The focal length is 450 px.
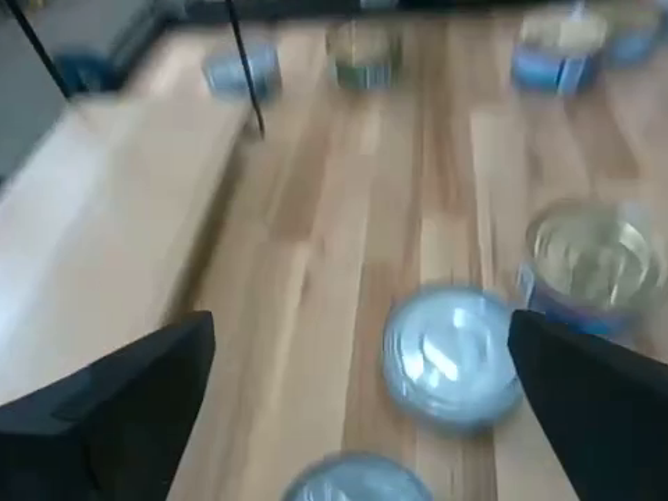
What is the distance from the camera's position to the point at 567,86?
439 mm

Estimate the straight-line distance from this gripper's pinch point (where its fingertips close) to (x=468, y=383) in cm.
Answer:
16.6

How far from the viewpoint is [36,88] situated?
224.8 centimetres

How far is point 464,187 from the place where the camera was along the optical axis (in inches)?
14.93

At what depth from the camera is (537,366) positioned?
0.095m

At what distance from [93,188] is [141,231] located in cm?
7.5

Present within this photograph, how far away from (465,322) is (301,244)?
5.81 inches

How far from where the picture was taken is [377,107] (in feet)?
1.514

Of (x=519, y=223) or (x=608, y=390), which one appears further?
(x=519, y=223)

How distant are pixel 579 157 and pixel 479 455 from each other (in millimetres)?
266

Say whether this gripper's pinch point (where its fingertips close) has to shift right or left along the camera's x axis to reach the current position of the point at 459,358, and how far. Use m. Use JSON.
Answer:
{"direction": "right", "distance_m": 0.064}

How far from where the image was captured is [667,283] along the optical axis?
0.867 feet

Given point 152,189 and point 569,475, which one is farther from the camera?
point 152,189

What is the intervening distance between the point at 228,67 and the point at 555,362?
1.525ft

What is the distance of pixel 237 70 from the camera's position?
46.4cm

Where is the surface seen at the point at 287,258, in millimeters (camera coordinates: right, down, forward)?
(-37, 6, 356)

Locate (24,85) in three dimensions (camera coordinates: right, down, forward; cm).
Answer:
(-160.3, -85.4, 228.7)

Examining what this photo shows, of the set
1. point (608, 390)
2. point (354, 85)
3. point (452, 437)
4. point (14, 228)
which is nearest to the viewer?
point (608, 390)

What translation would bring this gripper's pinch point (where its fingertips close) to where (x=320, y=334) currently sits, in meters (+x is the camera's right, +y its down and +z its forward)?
(-0.017, 0.038, 0.202)

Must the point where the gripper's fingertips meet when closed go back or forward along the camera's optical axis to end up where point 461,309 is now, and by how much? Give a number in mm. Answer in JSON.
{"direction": "forward", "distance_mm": 166}

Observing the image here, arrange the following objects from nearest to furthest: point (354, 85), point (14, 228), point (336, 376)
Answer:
point (336, 376) < point (14, 228) < point (354, 85)

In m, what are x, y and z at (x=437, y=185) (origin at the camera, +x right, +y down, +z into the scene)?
(0.088, -0.055, 0.384)

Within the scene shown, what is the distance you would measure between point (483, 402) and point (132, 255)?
249mm

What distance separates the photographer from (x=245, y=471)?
10.32 inches

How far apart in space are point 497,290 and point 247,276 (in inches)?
7.28

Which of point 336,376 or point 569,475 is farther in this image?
point 336,376

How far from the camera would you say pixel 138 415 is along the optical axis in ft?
0.234
